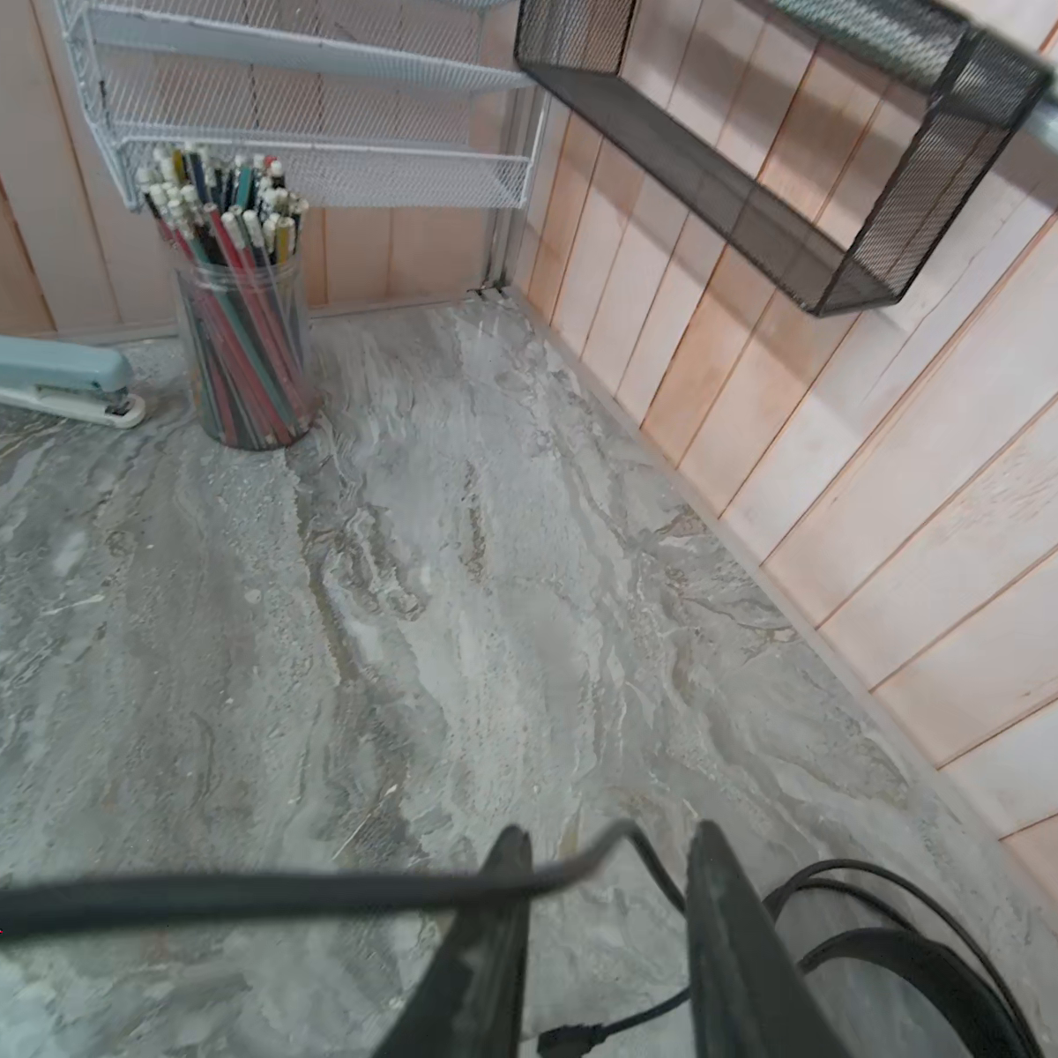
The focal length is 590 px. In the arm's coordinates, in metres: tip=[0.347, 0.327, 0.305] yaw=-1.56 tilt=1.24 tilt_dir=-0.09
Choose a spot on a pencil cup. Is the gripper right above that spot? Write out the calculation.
Pencil cup: pixel (239, 306)
Going straight down, the gripper lands at: (428, 1036)
Offset right in the image ≈ -0.201 m
Offset up in the image ≈ 0.342 m
Image right, in the arm's axes = (cos(yaw), sin(yaw)) = (cos(-1.56), sin(-1.56)) = (0.011, -1.000)
Image up, in the arm's axes = (-sin(yaw), cos(yaw)) = (1.000, 0.011)
Move = offset right * image right + offset up * image up = -0.201 * (0.011, -1.000) + 0.342 * (1.000, 0.011) = (0.340, 0.205) m
New position = tip + move = (0.347, 0.327) + (0.340, 0.205) = (0.687, 0.532) m
Length of the move = sqrt(0.340^2 + 0.205^2) = 0.397 m
Lined up (within 0.02 m)? 0.397 >= 0.02, so no
